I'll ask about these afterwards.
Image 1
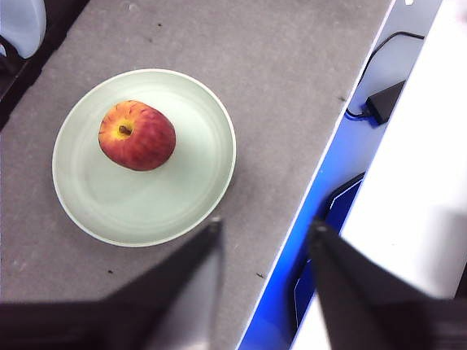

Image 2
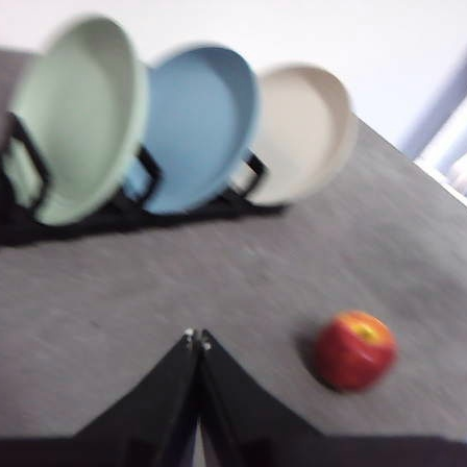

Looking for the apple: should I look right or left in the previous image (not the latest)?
left

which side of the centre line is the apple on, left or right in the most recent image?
right

